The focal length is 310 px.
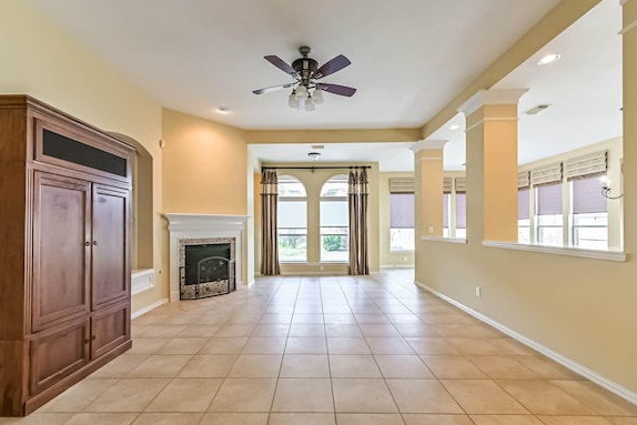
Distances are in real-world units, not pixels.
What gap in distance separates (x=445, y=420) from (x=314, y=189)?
21.1 ft

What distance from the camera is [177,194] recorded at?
502 centimetres

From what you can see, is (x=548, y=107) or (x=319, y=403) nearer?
(x=319, y=403)

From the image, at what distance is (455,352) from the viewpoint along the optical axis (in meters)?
2.97

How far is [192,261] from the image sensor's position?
17.0 ft

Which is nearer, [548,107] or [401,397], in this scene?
[401,397]

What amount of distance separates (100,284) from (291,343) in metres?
1.86

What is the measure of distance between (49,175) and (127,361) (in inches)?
68.1

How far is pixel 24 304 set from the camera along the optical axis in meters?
1.91

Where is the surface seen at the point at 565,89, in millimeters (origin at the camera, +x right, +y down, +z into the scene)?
(3094, -1543, 4047)

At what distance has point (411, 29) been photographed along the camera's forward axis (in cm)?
300

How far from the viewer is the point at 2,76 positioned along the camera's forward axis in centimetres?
238

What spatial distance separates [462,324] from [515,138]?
7.75 ft

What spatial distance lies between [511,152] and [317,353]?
327 centimetres

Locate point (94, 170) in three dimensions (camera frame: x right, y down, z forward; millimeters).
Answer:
(-1907, -356, 2550)

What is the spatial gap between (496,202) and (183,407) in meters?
3.87

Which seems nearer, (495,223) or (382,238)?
(495,223)

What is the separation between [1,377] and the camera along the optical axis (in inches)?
73.9

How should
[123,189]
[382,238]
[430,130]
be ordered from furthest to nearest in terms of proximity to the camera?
[382,238] → [430,130] → [123,189]

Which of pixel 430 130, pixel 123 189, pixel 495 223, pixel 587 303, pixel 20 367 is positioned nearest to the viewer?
pixel 20 367

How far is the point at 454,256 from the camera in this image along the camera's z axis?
15.4 feet

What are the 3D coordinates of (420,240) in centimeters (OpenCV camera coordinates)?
(195, 55, 604)

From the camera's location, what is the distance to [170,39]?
10.1 ft
